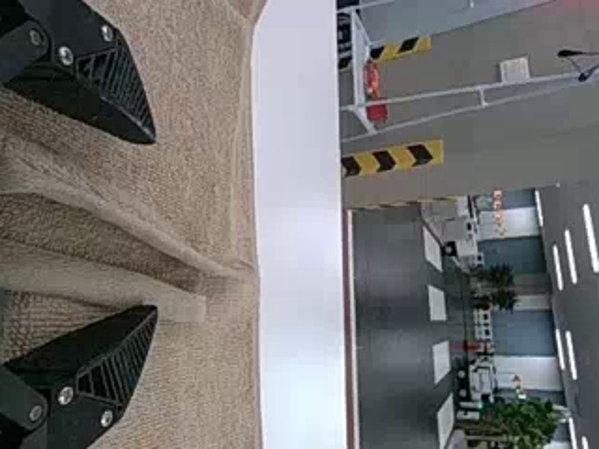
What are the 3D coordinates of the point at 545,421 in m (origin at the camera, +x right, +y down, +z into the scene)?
(4.745, 3.810, 7.692)

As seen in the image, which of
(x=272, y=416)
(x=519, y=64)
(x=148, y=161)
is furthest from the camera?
(x=519, y=64)

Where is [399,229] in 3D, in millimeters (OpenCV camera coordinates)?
(1210, 56, 4897)

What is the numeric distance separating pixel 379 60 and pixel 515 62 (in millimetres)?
704

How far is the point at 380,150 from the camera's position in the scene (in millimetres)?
2137

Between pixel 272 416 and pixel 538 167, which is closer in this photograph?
pixel 272 416

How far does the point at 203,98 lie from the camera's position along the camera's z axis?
0.251 m

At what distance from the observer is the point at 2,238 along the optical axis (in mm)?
146

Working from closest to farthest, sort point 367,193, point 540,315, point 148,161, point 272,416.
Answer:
point 148,161
point 272,416
point 367,193
point 540,315

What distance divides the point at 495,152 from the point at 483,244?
11606mm

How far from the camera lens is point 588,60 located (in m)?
1.795

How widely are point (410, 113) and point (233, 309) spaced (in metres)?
2.067

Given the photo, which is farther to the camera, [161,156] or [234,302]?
[234,302]

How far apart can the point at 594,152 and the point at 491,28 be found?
80.6 centimetres

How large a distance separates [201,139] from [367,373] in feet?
10.795

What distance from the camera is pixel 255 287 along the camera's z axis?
28.1cm

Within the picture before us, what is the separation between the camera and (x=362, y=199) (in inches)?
107.19

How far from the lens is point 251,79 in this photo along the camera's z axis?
334mm

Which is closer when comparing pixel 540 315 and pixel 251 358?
pixel 251 358

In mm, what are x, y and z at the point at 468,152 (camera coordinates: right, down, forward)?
(835, -356, 1982)

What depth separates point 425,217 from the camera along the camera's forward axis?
21.848ft

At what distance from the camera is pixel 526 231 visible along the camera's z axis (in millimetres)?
11757

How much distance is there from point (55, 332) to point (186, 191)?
98 mm
